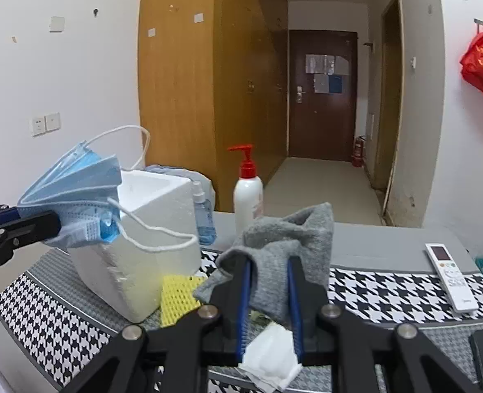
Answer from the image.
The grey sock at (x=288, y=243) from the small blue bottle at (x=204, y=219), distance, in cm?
37.3 cm
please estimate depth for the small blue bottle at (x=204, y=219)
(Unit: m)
0.484 m
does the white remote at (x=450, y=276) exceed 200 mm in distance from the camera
Yep
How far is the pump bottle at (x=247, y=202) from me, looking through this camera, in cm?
40.2 cm
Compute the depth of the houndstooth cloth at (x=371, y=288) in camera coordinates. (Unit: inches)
13.5 in
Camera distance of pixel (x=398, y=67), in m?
1.989 m
